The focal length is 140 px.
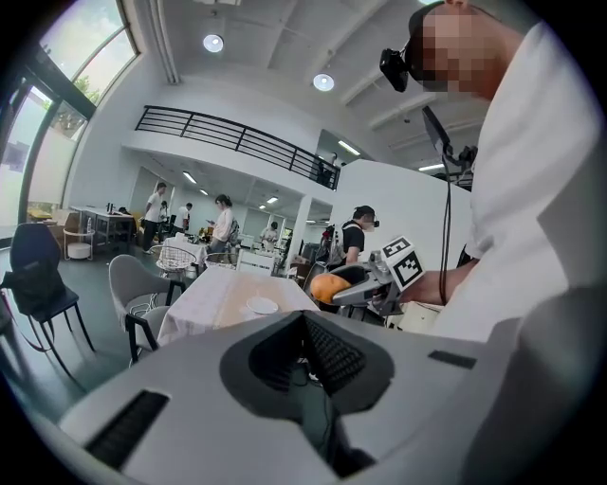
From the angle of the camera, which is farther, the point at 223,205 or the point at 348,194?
the point at 348,194

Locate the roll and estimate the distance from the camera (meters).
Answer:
[328, 288], 0.268 meters

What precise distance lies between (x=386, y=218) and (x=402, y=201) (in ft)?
1.50

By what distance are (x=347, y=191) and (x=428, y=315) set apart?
3.40 m

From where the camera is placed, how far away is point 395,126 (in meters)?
4.13

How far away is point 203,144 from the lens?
2.63 m

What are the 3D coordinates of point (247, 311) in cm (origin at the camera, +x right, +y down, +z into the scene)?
(-24.7, 30.6, 57.0)

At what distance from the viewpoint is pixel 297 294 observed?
928 millimetres

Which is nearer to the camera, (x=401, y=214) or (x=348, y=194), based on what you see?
(x=401, y=214)

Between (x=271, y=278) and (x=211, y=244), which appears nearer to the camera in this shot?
(x=271, y=278)

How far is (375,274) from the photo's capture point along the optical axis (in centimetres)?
26.7

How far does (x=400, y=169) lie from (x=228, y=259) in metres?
3.84

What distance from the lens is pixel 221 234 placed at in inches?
83.46

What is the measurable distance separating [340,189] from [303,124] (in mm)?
2421

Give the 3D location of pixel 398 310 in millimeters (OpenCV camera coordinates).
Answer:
(221, 159, 277)

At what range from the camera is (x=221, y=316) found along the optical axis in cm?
47.3

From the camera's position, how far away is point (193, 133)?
2.54 meters

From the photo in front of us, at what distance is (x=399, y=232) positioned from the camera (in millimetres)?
2308

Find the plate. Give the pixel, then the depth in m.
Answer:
(262, 306), 0.638 m
